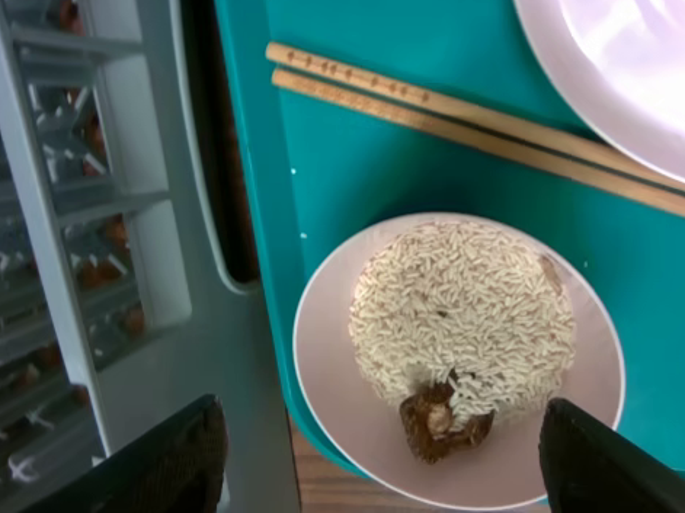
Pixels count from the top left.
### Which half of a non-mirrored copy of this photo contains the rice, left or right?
right

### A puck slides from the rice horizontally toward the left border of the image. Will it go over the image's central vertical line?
yes

